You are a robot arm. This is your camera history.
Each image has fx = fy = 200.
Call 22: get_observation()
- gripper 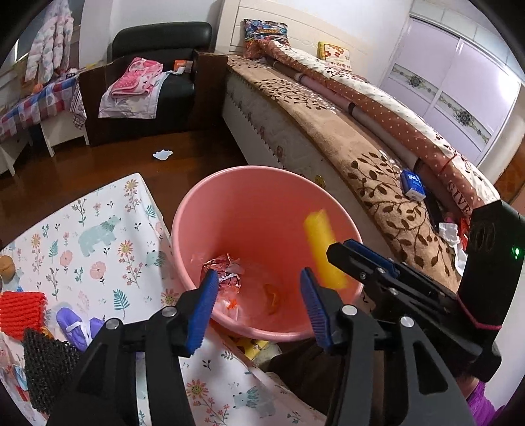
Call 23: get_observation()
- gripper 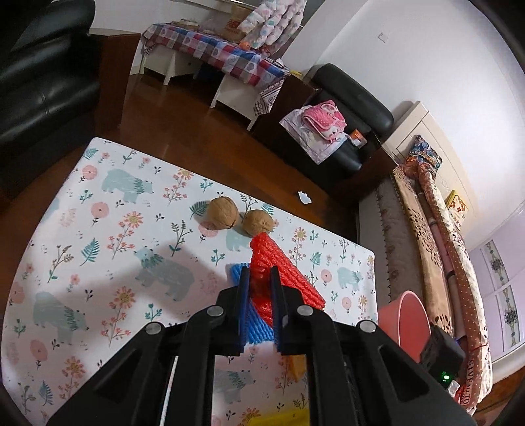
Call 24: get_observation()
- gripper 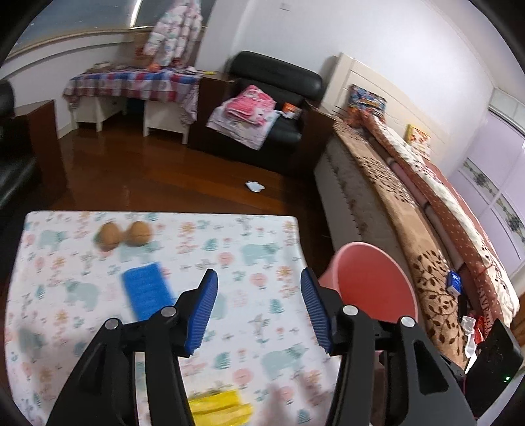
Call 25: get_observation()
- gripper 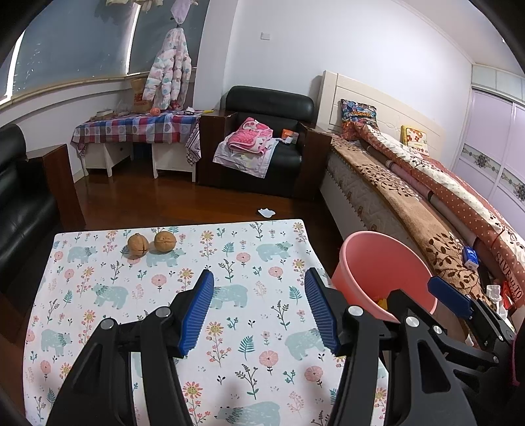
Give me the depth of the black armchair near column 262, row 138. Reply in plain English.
The range from the camera to the black armchair near column 262, row 138 is 130.8 cm.
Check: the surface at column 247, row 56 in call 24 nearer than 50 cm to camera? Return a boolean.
False
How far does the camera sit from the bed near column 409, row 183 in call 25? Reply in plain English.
The camera is separated from the bed near column 409, row 183 in call 25 by 83.4 cm.
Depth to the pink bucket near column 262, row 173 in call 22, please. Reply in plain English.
The pink bucket near column 262, row 173 in call 22 sits 28.2 cm from the camera.
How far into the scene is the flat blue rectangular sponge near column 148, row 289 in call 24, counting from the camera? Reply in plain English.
The distance from the camera to the flat blue rectangular sponge near column 148, row 289 in call 24 is 21.6 cm.
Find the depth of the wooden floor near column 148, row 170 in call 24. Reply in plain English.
In camera coordinates, the wooden floor near column 148, row 170 in call 24 has a depth of 110.6 cm.
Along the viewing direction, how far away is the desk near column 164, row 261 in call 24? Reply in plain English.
By my estimate, the desk near column 164, row 261 in call 24 is 25.9 cm from the camera.
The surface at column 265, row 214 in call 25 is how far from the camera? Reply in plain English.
The distance from the camera to the surface at column 265, row 214 in call 25 is 134.0 cm.
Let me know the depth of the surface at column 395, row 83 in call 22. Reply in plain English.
The surface at column 395, row 83 in call 22 sits 182.3 cm from the camera.
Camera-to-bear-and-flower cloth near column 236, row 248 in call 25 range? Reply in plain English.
The distance between the lens and the bear-and-flower cloth near column 236, row 248 in call 25 is 34.4 cm.
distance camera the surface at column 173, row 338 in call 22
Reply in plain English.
The distance between the lens and the surface at column 173, row 338 in call 22 is 6.3 cm.
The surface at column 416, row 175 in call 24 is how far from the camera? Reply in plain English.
The surface at column 416, row 175 in call 24 has a depth from the camera of 76.4 cm.
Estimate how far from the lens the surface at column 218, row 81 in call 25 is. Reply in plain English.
The surface at column 218, row 81 in call 25 has a depth from the camera of 154.9 cm.
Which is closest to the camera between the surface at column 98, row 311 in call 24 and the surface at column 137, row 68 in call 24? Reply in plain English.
Of the surface at column 98, row 311 in call 24 and the surface at column 137, row 68 in call 24, the shallower in depth is the surface at column 98, row 311 in call 24.
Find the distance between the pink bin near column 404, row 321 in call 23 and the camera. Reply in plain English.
Seen from the camera, the pink bin near column 404, row 321 in call 23 lies at a depth of 36.9 cm.
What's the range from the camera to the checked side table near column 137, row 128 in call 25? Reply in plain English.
The checked side table near column 137, row 128 in call 25 has a depth from the camera of 121.2 cm.
